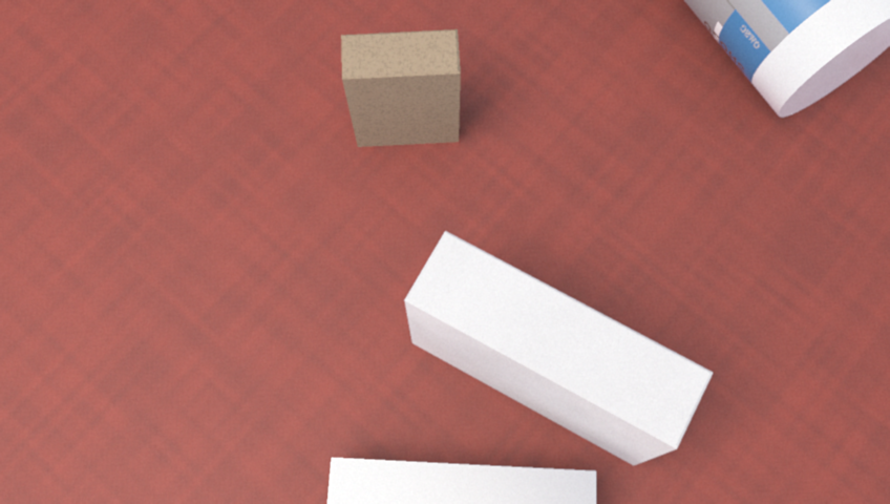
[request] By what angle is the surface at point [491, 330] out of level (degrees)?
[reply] Approximately 0 degrees
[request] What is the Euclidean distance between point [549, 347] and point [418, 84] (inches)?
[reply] Approximately 3.8 in
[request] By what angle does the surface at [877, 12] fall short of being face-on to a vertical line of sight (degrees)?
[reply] Approximately 1 degree
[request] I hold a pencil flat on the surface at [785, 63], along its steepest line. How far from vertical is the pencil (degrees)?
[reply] Approximately 25 degrees
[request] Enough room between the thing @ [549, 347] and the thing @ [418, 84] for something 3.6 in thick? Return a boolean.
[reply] False
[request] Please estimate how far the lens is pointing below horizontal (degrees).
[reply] Approximately 73 degrees
